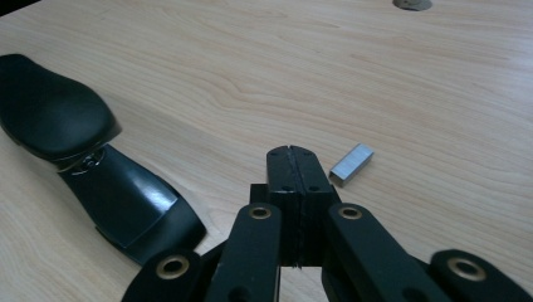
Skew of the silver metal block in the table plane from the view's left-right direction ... 43°
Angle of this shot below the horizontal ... 50°
